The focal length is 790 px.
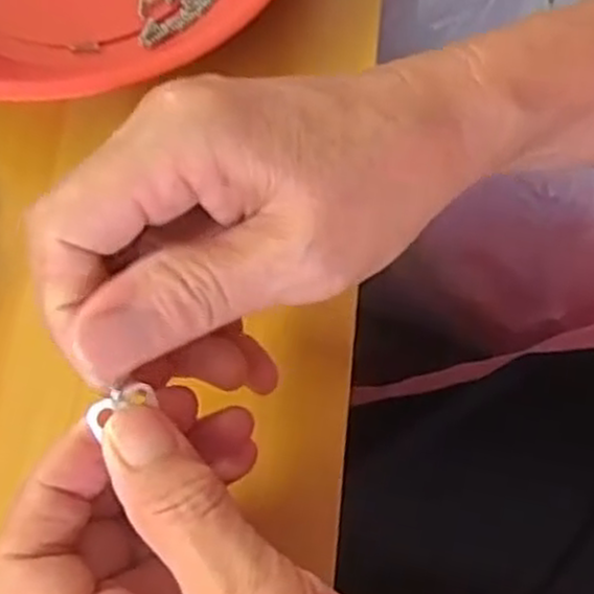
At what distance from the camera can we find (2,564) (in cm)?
19.7

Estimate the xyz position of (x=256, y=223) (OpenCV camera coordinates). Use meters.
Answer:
(-0.010, -0.018, 0.209)

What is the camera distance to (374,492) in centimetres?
42.1

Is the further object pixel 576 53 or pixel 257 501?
pixel 257 501

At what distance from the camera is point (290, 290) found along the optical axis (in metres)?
0.207

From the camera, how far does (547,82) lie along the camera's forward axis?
0.231m

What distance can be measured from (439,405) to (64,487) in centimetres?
25.9

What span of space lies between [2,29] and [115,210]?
0.189 metres

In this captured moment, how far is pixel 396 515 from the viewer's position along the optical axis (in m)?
0.416

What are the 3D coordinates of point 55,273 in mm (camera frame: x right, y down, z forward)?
(-58, -5, 205)

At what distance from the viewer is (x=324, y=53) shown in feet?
1.186

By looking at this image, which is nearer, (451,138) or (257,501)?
(451,138)

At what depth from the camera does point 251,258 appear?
8.03 inches

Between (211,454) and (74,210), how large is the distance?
3.02 inches

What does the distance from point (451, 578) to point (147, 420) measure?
9.99 inches

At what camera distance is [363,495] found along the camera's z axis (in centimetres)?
42.1

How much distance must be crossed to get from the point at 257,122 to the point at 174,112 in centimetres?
2.0

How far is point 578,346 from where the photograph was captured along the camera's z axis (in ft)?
1.390

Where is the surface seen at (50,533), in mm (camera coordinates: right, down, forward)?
(-60, 59, 202)

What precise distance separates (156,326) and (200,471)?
3.8 cm
